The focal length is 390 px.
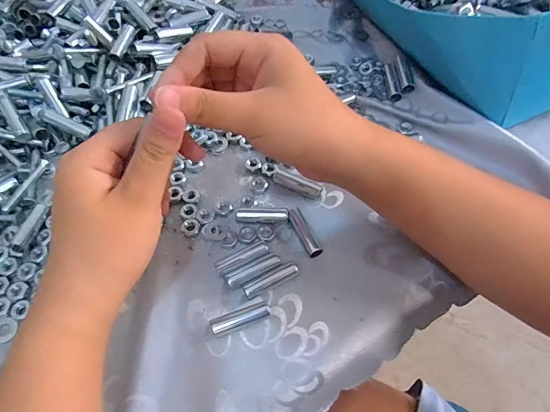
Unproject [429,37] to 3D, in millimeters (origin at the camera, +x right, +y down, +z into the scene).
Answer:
(119, -131, 304)

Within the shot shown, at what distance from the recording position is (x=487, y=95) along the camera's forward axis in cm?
31.2

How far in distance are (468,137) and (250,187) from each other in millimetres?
184

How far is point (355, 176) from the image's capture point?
0.225 metres

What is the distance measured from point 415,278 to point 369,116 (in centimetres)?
15.0

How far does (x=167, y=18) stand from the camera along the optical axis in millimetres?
386

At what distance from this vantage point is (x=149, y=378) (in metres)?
0.242

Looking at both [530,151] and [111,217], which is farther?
[530,151]

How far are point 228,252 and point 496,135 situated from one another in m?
0.233

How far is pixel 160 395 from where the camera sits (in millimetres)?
236

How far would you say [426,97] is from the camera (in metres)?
0.349

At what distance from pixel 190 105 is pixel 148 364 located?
163mm

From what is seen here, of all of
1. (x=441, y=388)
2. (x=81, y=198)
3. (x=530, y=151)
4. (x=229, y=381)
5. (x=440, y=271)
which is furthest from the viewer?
(x=441, y=388)

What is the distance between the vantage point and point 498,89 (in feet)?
1.006

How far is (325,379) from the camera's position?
247 mm

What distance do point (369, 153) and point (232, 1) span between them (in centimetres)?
31.6

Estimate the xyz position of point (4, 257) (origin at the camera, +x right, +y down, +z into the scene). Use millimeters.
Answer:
(-197, 38, 283)

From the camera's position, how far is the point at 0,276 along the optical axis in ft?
0.896

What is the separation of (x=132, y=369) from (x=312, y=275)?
5.19 inches

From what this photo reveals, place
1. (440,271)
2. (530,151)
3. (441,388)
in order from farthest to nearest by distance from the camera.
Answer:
(441,388), (530,151), (440,271)

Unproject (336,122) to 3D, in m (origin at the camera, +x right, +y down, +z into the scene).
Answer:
(0.034, -0.046, 0.216)

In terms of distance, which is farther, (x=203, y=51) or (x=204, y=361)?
(x=204, y=361)

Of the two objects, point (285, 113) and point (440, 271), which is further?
point (440, 271)
